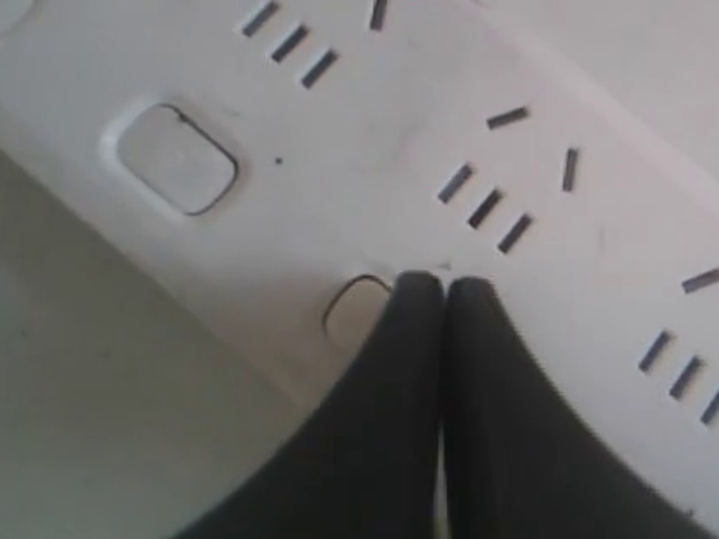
I can touch the power strip at pixel [421, 122] with my fingertips by moving 0.004 m to the left, 0.032 m up and 0.022 m forward.
